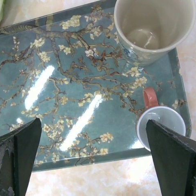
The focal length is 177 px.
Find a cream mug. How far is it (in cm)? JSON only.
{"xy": [154, 24], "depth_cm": 30.8}
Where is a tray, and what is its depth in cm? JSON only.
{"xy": [48, 82], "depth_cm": 36.6}
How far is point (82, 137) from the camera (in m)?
0.357
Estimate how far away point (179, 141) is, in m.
0.096
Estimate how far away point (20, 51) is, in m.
0.376
